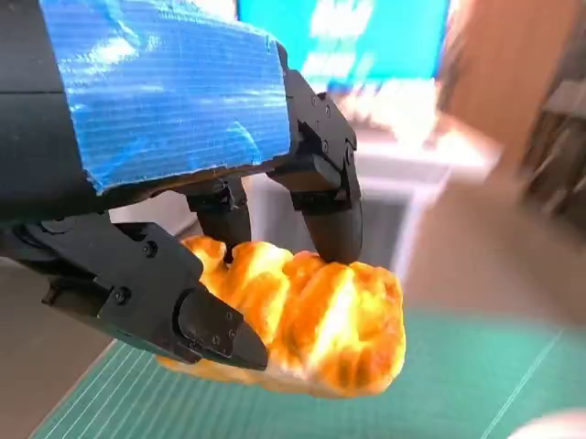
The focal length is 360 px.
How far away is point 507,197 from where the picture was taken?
2.77 m

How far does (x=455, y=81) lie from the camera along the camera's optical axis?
10.097ft

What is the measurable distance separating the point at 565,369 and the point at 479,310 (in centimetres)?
129.4

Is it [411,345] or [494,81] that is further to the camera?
[494,81]

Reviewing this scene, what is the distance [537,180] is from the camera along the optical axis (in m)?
2.64

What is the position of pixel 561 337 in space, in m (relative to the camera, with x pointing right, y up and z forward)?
(0.261, -0.112, 0.344)

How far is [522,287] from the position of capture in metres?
1.63

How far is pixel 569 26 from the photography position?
2636mm

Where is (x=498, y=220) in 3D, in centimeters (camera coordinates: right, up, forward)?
(133.8, 0.6, 230.9)

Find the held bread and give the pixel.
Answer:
(320, 319)

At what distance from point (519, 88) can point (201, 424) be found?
351.0 cm

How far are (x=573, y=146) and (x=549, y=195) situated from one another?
0.34m

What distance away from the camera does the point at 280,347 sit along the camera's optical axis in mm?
140

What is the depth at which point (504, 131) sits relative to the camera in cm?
307.2

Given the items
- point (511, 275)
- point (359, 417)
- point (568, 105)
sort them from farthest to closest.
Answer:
point (568, 105), point (511, 275), point (359, 417)

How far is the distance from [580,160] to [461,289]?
143.1 cm

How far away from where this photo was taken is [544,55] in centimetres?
276.0

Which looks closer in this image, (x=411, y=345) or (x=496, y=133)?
(x=411, y=345)
